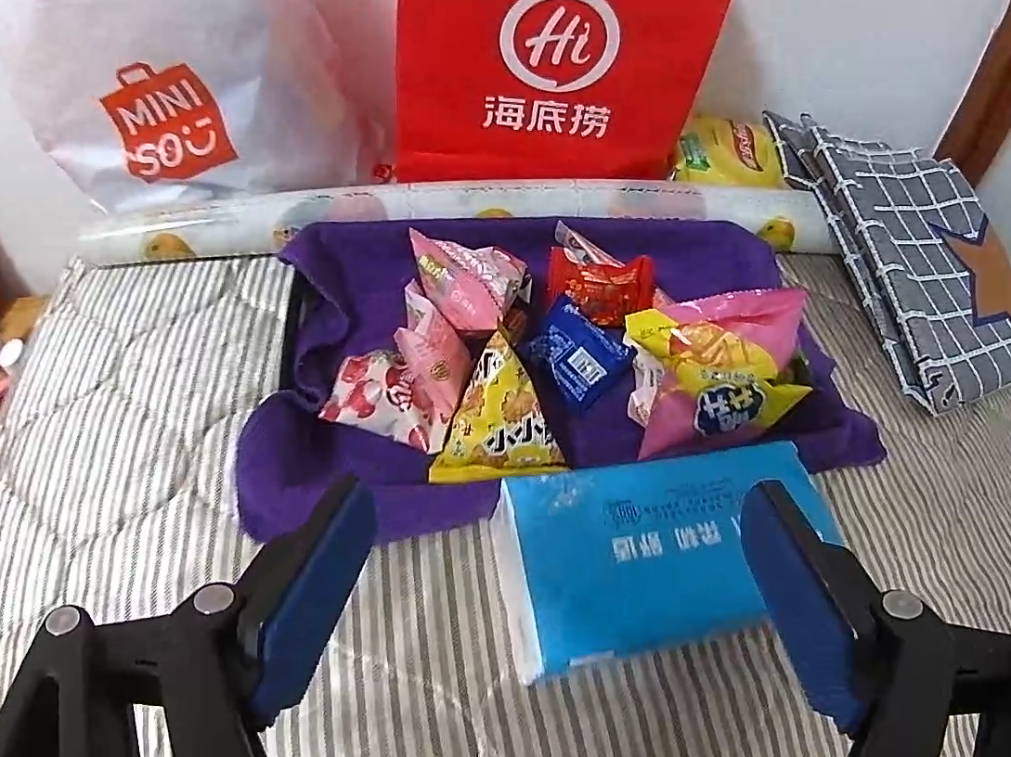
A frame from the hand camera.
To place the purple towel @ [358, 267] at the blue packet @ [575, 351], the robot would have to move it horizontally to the right in the image.
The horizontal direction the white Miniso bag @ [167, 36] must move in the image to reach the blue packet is right.
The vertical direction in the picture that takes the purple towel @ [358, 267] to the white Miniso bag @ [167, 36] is up.
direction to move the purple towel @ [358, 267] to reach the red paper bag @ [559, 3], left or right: right
